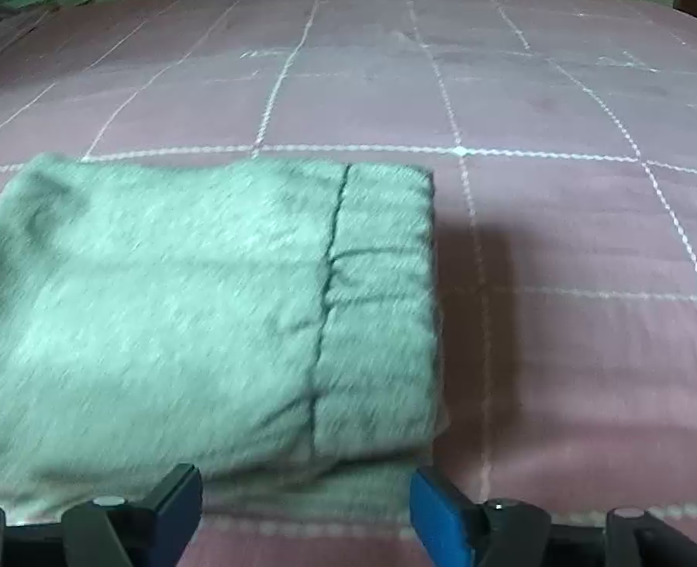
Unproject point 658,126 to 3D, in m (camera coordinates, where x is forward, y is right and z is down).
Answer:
(0.495, 0.305, -0.161)

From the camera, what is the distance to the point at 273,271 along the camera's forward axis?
265mm

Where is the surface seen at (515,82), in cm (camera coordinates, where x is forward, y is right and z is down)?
(56.9, 17.7, -21.6)

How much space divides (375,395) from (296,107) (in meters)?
0.374

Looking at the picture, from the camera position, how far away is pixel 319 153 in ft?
1.471

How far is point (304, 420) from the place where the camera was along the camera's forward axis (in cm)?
21.3

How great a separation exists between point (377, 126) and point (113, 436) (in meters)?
0.353

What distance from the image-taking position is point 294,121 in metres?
0.497

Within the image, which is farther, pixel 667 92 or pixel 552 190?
pixel 667 92

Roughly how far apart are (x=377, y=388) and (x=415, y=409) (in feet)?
0.055

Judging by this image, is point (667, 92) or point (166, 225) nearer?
point (166, 225)

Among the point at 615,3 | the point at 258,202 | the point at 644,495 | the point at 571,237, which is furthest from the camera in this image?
the point at 615,3

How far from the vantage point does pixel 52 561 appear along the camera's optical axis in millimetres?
78

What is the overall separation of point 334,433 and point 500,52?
597 millimetres

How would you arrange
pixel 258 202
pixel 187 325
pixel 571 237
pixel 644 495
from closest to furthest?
pixel 644 495, pixel 187 325, pixel 258 202, pixel 571 237

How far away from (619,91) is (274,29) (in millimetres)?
472

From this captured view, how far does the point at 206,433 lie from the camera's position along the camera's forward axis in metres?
0.213

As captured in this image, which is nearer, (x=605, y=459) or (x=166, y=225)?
(x=605, y=459)

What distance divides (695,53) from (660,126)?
392 mm

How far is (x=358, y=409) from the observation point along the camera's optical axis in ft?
0.702

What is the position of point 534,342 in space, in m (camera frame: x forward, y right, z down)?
(0.283, 0.095, 0.029)

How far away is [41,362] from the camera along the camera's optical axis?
0.818 feet

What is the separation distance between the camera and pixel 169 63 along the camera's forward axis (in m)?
0.667
